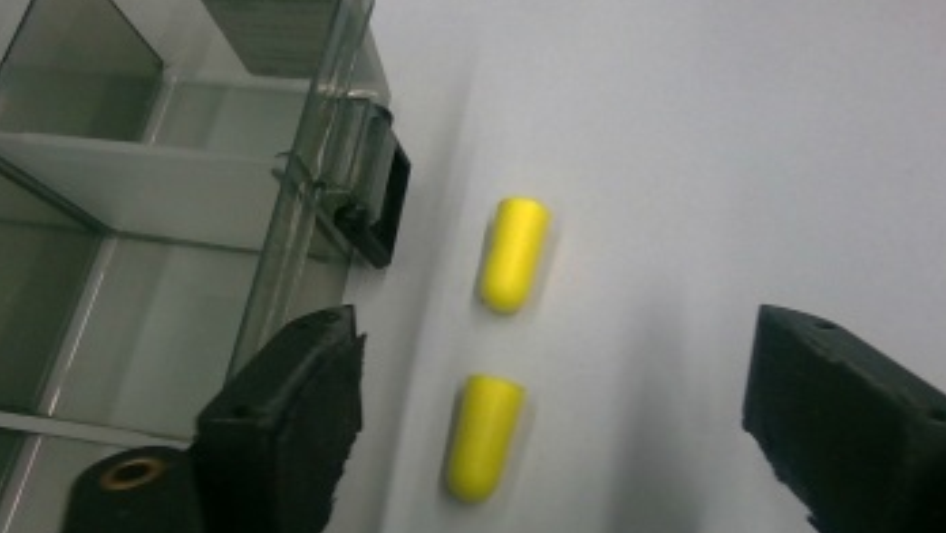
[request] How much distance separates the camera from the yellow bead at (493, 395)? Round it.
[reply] roughly 12 cm
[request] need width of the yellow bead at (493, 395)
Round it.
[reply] roughly 1 cm
